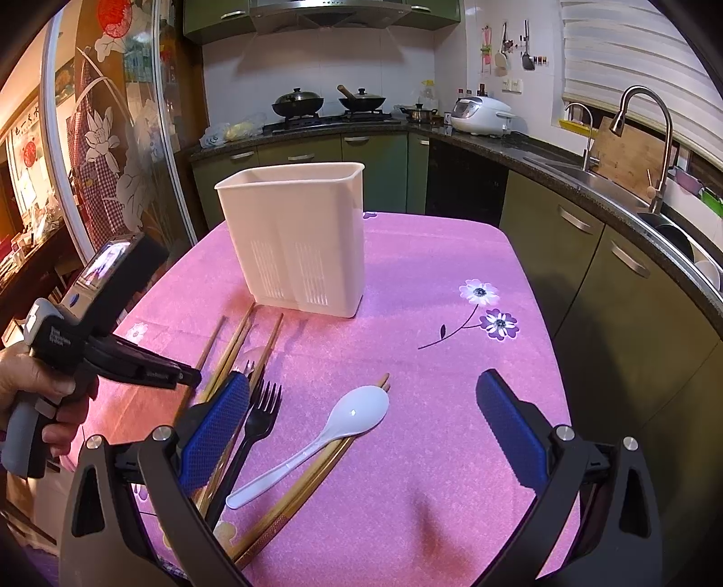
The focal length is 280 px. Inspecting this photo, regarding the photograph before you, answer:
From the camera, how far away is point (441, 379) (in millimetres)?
243

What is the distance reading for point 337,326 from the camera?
11.85 inches

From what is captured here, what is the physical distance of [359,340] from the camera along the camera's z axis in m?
0.286

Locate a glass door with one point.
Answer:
[113, 158]

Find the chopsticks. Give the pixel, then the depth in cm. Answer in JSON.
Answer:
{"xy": [235, 348], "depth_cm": 28.0}

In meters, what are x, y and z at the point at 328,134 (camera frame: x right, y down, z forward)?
(-0.171, -0.904, 1.341)

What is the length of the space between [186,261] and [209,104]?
71.07 inches

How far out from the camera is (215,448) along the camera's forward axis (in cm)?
7.5

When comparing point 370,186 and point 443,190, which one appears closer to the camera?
point 443,190

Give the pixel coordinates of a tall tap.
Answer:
[668, 140]

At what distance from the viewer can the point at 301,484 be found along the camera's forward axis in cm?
17.1

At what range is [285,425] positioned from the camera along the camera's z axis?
21.4 centimetres

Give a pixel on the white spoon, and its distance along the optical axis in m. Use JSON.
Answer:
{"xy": [357, 413], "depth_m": 0.212}

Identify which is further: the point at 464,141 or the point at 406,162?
the point at 406,162

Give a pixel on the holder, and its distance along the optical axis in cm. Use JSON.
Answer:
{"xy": [294, 244], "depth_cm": 25.6}

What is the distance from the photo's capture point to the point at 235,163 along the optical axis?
4.301 feet

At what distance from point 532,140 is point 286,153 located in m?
1.353

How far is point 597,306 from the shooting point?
1.681 ft

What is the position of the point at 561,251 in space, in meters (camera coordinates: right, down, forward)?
(0.566, -0.130, 0.619)

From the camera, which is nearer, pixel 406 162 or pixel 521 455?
pixel 521 455

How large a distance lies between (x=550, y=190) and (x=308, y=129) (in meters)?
1.248

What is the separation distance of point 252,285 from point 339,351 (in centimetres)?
13.2
